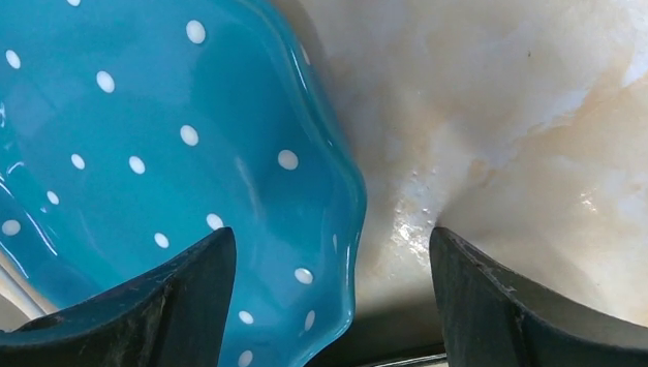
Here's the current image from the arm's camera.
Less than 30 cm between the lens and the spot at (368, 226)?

yes

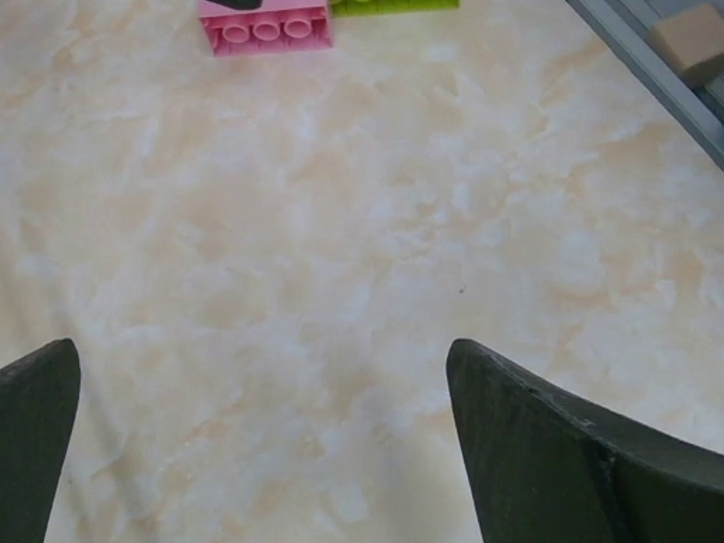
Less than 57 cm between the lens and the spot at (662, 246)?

yes

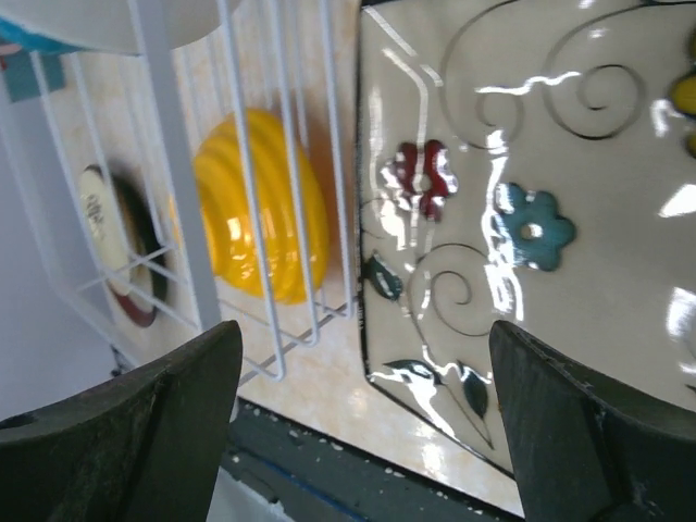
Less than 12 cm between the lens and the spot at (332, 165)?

no

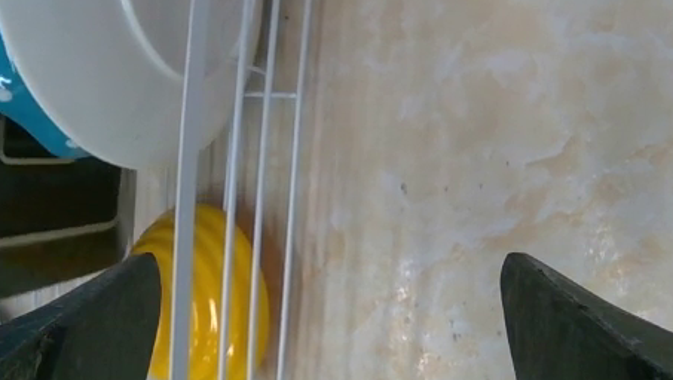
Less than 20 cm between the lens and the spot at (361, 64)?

no

